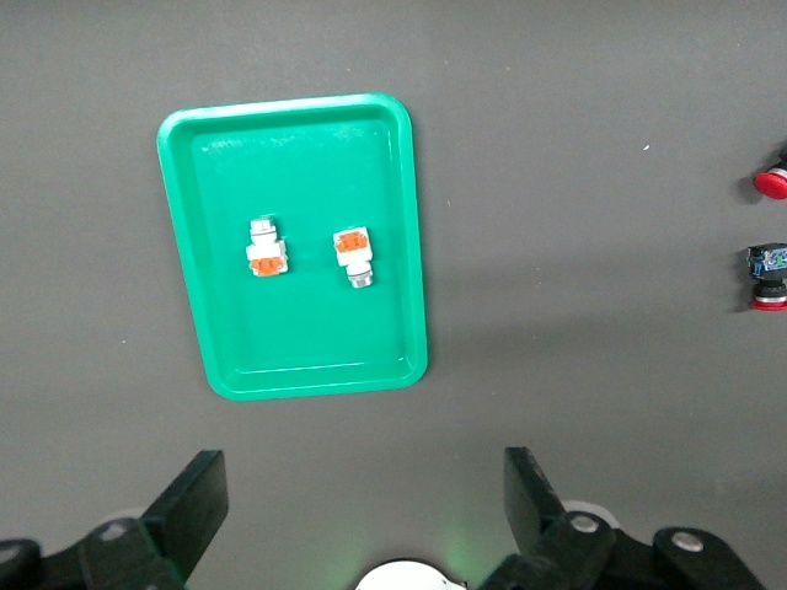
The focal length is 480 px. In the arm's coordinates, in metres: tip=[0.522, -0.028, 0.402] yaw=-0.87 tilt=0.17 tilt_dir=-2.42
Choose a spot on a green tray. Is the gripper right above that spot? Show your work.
Green tray: at (321, 165)
Where the gripper would land: (387, 264)
Gap right in the picture ≈ -0.070 m
Gap up in the picture ≈ 0.113 m
Picture right, in the arm's axes = (cos(yaw), sin(yaw)) = (cos(-0.87), sin(-0.87)) = (0.645, -0.764)
Picture up, in the arm's axes = (-sin(yaw), cos(yaw)) = (0.764, 0.645)
Move = gap right * picture right + gap up * picture up = -0.070 * (0.645, -0.764) + 0.113 * (0.764, 0.645) = (0.041, 0.126) m
New position = tip + move = (0.522, -0.028) + (0.041, 0.126) = (0.563, 0.098) m
Distance to move = sqrt(0.041^2 + 0.126^2) = 0.133 m
Lined up (within 0.02 m)? 0.133 >= 0.02, so no
